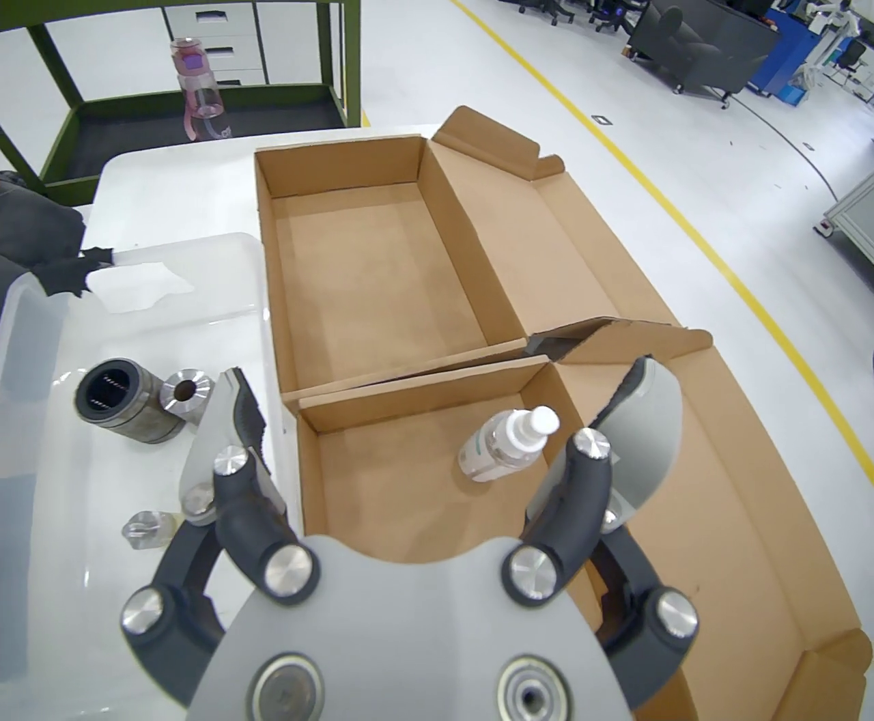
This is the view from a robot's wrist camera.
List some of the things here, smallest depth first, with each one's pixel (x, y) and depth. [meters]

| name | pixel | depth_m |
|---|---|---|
| white plastic bottle | [510, 441] | 0.197 |
| small clear plastic bottle | [145, 530] | 0.211 |
| metal cylindrical bearing | [120, 396] | 0.265 |
| metal cylindrical bearing | [185, 394] | 0.267 |
| open cardboard box | [704, 346] | 0.371 |
| open cardboard box | [389, 258] | 0.404 |
| pink water bottle | [205, 117] | 0.715 |
| green metal cart | [93, 132] | 0.736 |
| white drawer cabinet | [202, 20] | 1.266 |

